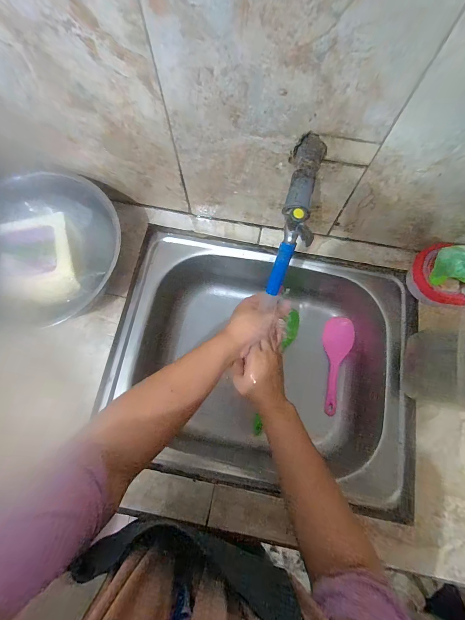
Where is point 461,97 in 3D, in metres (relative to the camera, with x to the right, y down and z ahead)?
(0.210, -0.195, 0.270)

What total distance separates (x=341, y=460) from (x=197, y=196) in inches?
20.89

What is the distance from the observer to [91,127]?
1.289 ft

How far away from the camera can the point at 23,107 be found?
1.264ft

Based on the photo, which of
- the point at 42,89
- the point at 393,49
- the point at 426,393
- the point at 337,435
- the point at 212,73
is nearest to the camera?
the point at 393,49

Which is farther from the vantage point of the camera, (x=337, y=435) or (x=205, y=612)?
(x=337, y=435)

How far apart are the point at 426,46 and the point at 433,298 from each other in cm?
33.9

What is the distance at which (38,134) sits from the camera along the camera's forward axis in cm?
41.9

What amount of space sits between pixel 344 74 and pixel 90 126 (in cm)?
31.7

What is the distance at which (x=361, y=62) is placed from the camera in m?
0.261

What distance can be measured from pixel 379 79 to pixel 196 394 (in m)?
0.375

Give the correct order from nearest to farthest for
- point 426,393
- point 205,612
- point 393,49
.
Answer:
point 205,612 → point 393,49 → point 426,393

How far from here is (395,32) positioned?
236 mm

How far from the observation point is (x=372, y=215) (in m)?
0.456

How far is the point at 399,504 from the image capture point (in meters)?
0.432

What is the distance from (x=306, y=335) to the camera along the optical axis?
657mm

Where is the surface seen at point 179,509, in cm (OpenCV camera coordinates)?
(-7.7, 28.8, 42.4)

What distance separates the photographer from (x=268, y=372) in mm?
421

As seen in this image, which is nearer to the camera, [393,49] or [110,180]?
[393,49]

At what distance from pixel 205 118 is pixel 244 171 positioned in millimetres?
88

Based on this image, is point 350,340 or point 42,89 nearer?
point 42,89

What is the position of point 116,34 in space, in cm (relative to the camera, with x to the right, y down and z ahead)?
(-10.7, -25.5, 27.2)

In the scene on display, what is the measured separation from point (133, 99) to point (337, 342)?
0.536m
